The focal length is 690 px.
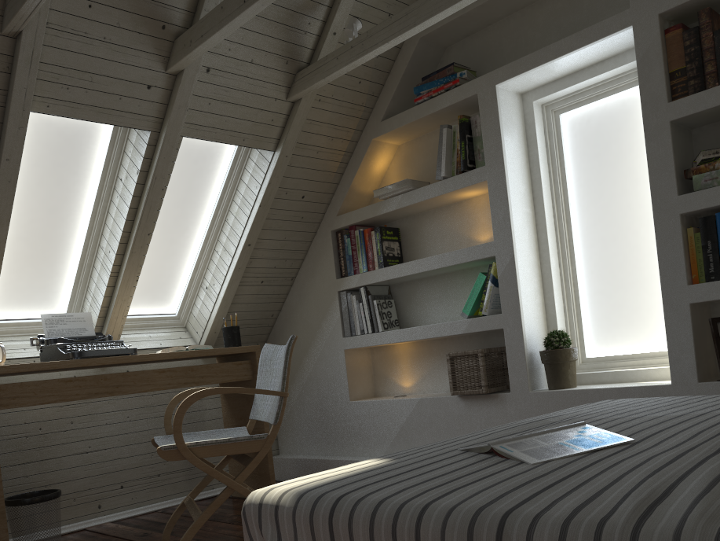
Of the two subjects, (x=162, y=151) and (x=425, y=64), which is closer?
(x=162, y=151)

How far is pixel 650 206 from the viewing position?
9.71 feet

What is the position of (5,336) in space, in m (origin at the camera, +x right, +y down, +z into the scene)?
(-1.71, 0.32, 3.32)

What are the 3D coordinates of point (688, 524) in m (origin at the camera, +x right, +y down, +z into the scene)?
(0.35, 0.27, 0.71)

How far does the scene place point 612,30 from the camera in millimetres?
2732

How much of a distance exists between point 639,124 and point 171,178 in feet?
7.04

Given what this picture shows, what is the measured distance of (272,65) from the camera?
10.2ft

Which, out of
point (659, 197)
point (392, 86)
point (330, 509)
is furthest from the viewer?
point (392, 86)

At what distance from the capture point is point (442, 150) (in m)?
3.27

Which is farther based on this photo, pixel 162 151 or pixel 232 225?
pixel 232 225

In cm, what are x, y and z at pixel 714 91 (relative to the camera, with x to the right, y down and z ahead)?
(121, -60, 246)

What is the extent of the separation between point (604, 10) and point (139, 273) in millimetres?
2341

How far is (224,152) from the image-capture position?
356 cm

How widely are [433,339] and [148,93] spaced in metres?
1.76

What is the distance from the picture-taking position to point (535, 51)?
9.73 ft

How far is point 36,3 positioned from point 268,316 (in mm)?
2187

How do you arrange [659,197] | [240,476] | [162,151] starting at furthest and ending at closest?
1. [162,151]
2. [659,197]
3. [240,476]

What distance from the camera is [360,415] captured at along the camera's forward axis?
3.66 m

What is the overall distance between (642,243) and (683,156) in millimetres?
472

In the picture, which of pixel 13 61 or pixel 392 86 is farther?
pixel 392 86

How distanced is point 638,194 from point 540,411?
3.30 ft

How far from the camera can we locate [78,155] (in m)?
3.11

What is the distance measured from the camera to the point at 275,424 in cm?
247
